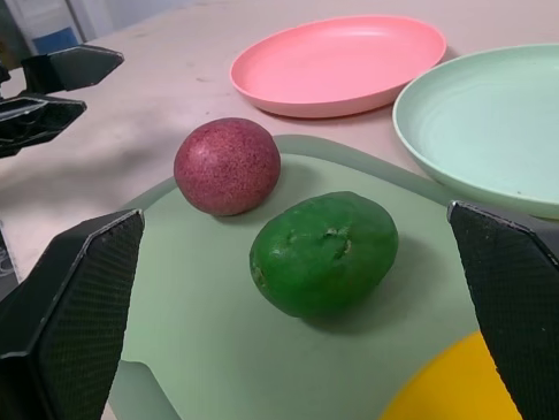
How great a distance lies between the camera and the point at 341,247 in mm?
191

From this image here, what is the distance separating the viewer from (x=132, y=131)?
41.7cm

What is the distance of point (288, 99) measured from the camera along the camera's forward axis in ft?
1.319

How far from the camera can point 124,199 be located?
33.0cm

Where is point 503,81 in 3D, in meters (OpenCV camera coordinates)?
(0.170, -0.098, 0.350)

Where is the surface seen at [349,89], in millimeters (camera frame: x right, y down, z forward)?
(60, -105, 393)

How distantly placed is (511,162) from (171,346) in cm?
22.0

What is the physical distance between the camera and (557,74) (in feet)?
1.127

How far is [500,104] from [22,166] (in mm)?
406

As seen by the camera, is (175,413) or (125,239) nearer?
(125,239)

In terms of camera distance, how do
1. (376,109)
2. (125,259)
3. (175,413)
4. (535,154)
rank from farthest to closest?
(376,109) → (535,154) → (175,413) → (125,259)

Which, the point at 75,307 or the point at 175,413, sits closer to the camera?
the point at 75,307

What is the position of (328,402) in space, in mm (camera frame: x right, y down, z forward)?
(19, 76, 184)

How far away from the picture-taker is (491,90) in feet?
1.125

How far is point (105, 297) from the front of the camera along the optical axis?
76mm

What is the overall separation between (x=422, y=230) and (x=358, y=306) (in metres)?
0.061

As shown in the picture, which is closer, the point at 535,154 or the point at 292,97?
the point at 535,154

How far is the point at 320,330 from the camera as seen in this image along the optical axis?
0.210 metres

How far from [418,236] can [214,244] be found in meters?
0.115

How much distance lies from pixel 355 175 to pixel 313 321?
11.6 centimetres

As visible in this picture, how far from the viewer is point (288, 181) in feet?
1.002

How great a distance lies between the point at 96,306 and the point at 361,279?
0.446 ft

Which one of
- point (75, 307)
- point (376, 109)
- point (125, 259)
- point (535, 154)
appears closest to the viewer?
point (75, 307)
